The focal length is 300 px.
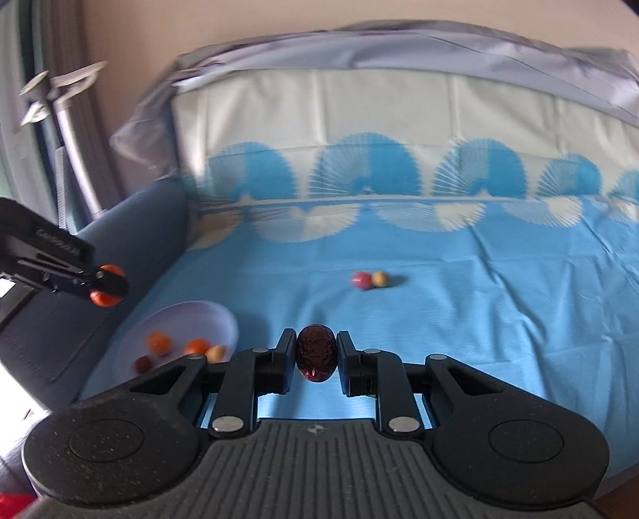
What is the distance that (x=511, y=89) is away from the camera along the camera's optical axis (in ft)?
1.70

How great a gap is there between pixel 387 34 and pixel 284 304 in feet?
2.15

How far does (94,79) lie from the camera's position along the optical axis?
1.789ft

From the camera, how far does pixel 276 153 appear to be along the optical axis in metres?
0.68

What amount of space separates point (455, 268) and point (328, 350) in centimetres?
39.8

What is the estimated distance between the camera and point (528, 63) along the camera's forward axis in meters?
0.47

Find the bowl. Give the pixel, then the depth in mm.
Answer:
(188, 315), 446 mm

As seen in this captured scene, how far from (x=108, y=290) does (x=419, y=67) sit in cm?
71.1

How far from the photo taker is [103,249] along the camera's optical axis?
457 mm

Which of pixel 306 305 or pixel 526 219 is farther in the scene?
pixel 526 219

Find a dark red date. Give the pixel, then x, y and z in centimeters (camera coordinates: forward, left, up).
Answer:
(316, 353), at (12.6, 0.1, -3.7)

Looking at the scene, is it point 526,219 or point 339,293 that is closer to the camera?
point 339,293

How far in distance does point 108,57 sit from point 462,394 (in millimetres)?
1320

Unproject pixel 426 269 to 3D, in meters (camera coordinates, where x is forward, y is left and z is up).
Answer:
(0.468, -0.178, -0.002)

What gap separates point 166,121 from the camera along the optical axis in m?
0.68

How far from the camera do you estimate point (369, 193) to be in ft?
2.26

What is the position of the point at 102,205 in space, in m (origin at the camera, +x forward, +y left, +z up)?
(0.798, 0.721, 0.211)

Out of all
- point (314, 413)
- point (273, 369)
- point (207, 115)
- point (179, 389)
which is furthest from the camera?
point (207, 115)

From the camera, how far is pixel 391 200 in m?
0.68
